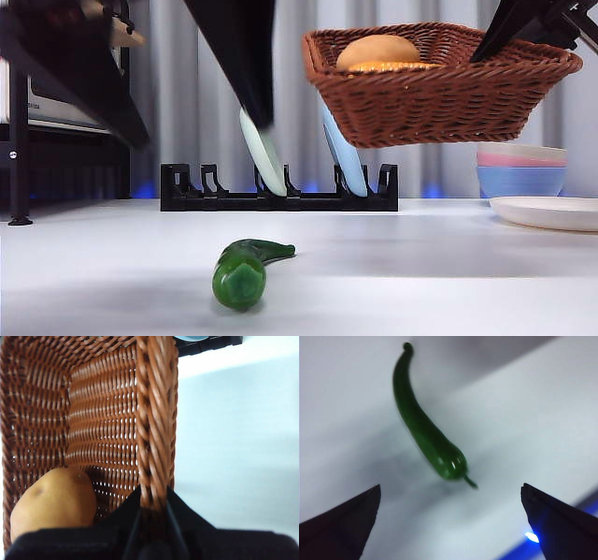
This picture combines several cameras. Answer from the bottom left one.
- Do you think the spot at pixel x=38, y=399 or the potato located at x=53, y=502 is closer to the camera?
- the potato located at x=53, y=502
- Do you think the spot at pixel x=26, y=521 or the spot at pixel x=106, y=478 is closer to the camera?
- the spot at pixel x=26, y=521
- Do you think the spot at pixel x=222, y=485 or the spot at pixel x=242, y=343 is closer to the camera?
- the spot at pixel x=222, y=485
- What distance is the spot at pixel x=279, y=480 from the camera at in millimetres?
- ~263 millimetres
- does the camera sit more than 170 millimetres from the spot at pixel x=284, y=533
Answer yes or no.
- yes
